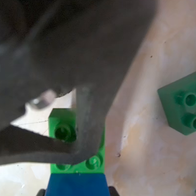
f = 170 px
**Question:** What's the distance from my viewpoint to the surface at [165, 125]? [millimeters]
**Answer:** 140 mm

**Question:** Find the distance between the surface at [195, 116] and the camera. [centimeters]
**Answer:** 11.7 cm

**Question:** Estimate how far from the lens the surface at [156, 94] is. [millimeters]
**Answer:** 135 mm

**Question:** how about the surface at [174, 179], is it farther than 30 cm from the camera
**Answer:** Nope

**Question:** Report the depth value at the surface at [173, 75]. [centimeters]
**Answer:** 13.5 cm

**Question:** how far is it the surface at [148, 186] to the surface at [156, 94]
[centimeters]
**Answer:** 7.4 cm

